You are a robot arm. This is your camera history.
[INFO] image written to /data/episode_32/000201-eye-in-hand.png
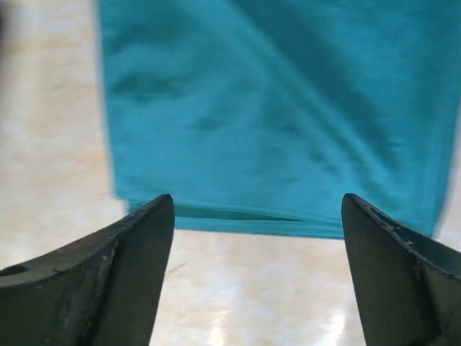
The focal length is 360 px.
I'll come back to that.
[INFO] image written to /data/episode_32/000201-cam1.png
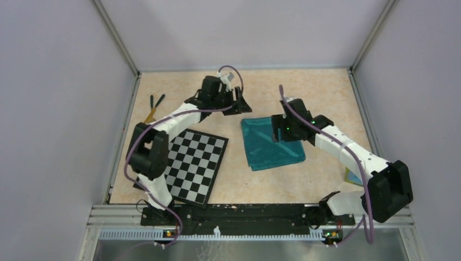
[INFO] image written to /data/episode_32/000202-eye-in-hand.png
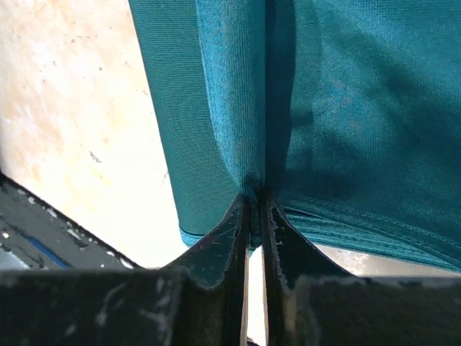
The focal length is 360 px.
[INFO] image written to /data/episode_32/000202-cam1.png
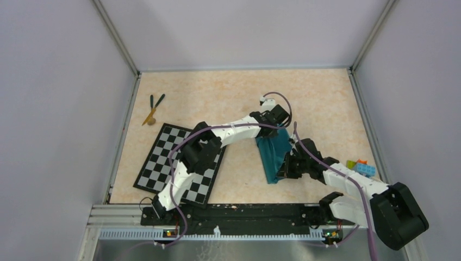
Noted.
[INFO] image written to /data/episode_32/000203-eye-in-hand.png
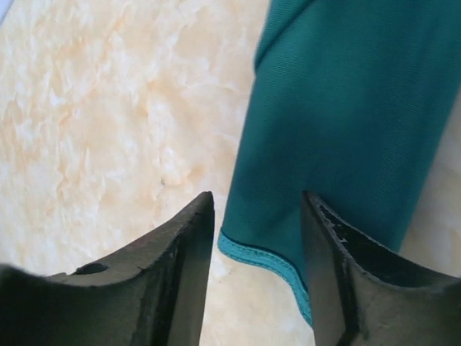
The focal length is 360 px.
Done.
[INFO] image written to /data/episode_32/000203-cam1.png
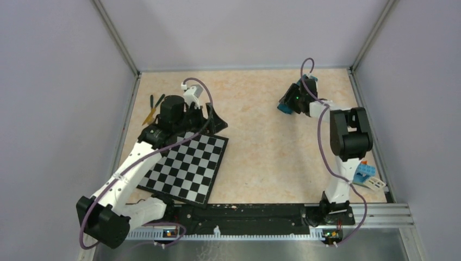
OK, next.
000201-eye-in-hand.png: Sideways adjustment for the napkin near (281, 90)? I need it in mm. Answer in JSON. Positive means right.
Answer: {"right_mm": 14}
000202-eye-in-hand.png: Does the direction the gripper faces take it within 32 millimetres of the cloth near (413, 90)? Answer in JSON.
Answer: {"value": false}
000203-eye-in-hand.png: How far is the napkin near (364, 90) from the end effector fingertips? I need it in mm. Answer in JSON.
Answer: {"value_mm": 61}
